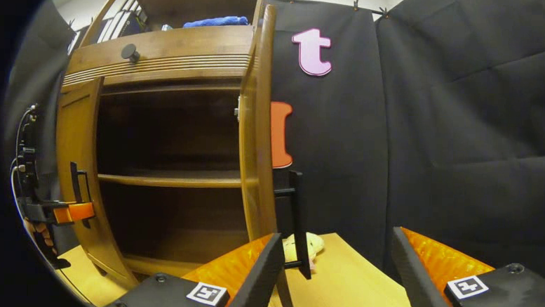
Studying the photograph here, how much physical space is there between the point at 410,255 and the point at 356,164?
1.001 metres

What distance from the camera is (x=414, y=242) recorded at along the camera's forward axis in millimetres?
103

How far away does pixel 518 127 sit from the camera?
0.363m

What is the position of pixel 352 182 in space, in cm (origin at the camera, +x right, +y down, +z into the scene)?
(38.4, 16.5, 103.3)

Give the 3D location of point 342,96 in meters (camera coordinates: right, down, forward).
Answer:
(0.340, -0.320, 1.032)

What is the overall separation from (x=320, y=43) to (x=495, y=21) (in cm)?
85.8

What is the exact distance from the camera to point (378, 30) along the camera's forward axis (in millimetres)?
1048

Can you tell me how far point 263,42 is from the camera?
0.601ft

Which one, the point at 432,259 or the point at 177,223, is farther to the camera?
the point at 177,223

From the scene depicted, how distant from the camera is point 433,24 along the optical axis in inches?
25.75

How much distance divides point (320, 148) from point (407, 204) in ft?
1.696

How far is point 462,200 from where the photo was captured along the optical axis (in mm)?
588

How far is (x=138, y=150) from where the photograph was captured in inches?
31.10

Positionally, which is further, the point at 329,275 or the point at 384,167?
the point at 384,167

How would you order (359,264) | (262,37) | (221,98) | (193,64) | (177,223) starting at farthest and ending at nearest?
1. (177,223)
2. (359,264)
3. (221,98)
4. (193,64)
5. (262,37)

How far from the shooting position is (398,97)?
0.935 metres

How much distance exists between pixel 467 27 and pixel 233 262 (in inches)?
40.83

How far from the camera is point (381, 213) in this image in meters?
1.016

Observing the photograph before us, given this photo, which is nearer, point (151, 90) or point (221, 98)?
point (151, 90)

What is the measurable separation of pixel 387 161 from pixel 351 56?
66.4 cm

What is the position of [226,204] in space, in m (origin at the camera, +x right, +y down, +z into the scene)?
(-0.177, 0.215, 0.812)

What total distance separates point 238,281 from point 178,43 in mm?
530

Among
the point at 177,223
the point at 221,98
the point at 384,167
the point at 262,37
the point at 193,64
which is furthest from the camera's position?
the point at 384,167
